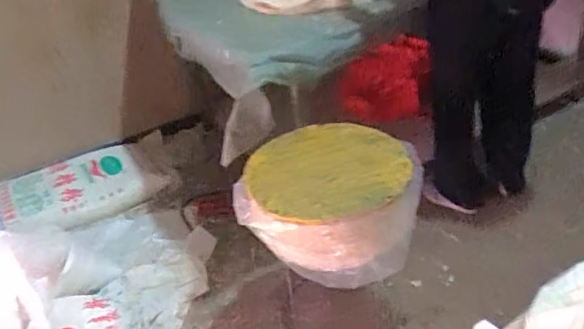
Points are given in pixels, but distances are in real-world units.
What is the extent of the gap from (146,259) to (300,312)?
1.953 feet

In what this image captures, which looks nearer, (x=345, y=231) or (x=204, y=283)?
(x=345, y=231)

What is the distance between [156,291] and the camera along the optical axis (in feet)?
5.589

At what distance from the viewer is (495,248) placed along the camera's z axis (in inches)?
65.87

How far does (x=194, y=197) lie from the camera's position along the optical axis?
2.063 meters

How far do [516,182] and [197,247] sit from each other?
1184mm

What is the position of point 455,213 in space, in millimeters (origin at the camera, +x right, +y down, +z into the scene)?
(591, 175, 1812)

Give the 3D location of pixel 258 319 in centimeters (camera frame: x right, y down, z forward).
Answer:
(-10.5, 49.2, 160.3)

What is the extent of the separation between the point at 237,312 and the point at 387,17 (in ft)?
3.345

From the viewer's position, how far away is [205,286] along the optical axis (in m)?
1.711

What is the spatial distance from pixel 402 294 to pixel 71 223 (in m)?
1.298

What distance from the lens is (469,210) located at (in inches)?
71.10

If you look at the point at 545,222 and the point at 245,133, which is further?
the point at 545,222

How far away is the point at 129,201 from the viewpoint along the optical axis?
209.0 centimetres

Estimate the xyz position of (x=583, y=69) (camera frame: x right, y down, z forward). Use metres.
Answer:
(1.263, -0.413, 2.174)

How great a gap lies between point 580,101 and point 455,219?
951mm

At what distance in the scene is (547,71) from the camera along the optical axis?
2.175 metres

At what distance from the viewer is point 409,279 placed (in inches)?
64.82

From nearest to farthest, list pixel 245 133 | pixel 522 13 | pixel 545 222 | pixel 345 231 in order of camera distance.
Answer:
pixel 345 231, pixel 245 133, pixel 522 13, pixel 545 222

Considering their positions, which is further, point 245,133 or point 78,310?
point 78,310

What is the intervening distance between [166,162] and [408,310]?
1.223 metres

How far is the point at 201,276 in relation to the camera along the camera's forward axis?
175.7cm

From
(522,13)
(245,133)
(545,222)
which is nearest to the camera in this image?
(245,133)
